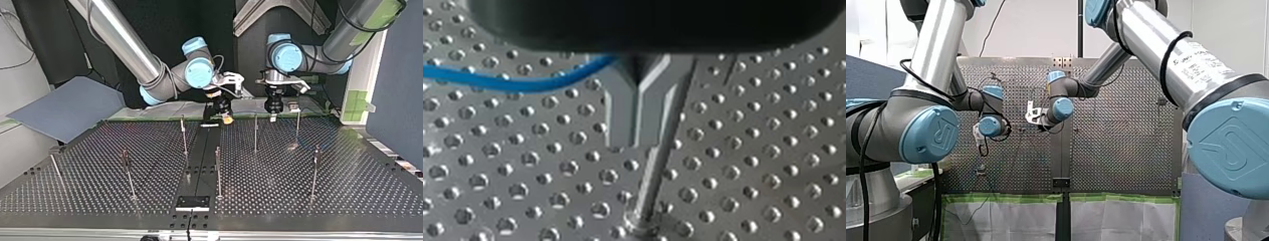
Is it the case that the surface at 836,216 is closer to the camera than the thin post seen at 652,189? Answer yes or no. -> No.
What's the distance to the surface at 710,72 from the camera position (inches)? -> From the lens, the surface at 710,72 is about 14.8 inches away.
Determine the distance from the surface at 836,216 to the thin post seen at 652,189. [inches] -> The distance of the surface at 836,216 from the thin post seen at 652,189 is about 4.0 inches.
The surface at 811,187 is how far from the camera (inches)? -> The surface at 811,187 appears at a camera distance of 13.0 inches.
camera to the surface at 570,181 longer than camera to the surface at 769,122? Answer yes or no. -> No.
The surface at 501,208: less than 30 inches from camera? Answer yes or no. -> Yes.
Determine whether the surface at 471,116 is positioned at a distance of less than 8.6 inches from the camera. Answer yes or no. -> No.
